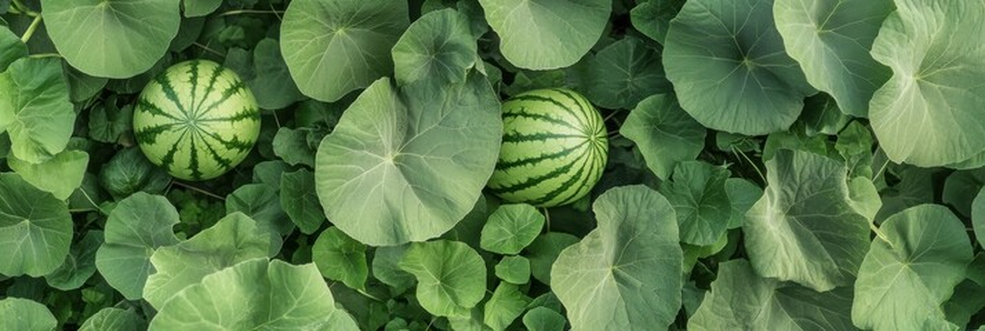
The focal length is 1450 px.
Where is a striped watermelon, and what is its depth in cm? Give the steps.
Position in the image: (196, 120)
Endpoints: (134, 124), (258, 116)
Span in pixels = sqrt((258 - 134)^2 + (124 - 116)^2) = 124 px
Actual span: about 20.7 cm
Distance from the camera = focal length * actual span / span in pixels = 1450 * 20.7 / 124 = 242.1 cm
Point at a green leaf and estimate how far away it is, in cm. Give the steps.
Position in the image: (409, 159)
Endpoints: (326, 214), (497, 101)
Span in pixels = sqrt((497 - 326)^2 + (214 - 101)^2) = 205 px
Actual span: about 34.4 cm
Distance from the camera = focal length * actual span / span in pixels = 1450 * 34.4 / 205 = 243.3 cm
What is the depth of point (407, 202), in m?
2.44
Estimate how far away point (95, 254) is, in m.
2.53
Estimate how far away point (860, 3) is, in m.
2.43
